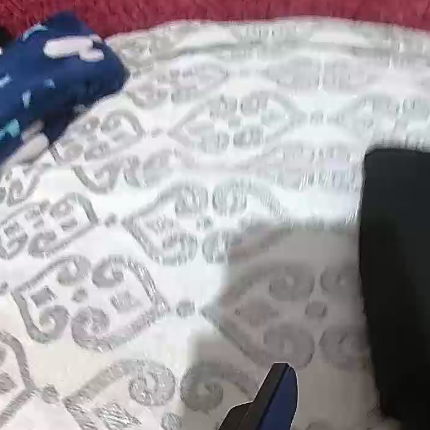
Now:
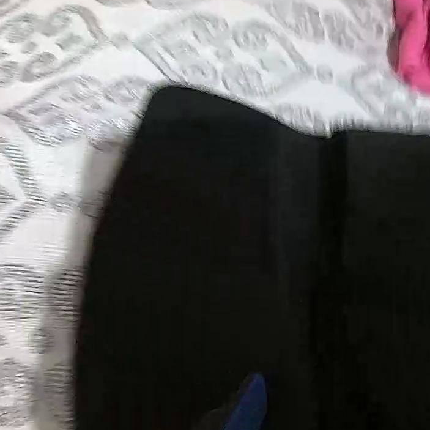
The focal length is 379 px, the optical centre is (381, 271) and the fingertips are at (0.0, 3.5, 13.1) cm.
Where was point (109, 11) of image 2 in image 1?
[296, 95]
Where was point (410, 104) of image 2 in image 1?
out of view
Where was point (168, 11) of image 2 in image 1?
[345, 93]
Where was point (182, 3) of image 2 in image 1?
[352, 87]
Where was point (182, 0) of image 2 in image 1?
[351, 84]
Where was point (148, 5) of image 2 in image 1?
[324, 89]
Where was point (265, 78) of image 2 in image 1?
out of view
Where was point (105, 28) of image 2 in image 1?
[301, 108]
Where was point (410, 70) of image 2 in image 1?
out of view
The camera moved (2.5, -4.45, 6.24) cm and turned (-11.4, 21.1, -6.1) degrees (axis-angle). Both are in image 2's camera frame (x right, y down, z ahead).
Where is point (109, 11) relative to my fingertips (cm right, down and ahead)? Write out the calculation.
In image 1: (296, 95)
Lens distortion: too large to triangulate
Depth ~ 13.6 cm
Right of the camera ~ -15.8 cm
Down from the camera ~ -15.1 cm
Offset = (right, down, depth) - fingertips = (-15.8, -15.1, 13.6) - (0.0, 3.5, 13.1) = (-15.8, -18.6, 0.5) cm
Is that point where the fingertips would close? no
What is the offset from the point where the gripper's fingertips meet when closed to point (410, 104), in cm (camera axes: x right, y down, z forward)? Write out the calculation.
In image 1: out of view, so can't triangulate
Depth ~ 24.6 cm
Right of the camera ~ 2.1 cm
Down from the camera ~ -11.7 cm
Offset = (right, down, depth) - fingertips = (2.1, -11.7, 24.6) - (0.0, 3.5, 13.1) = (2.1, -15.2, 11.5) cm
Is that point where the fingertips would close? no
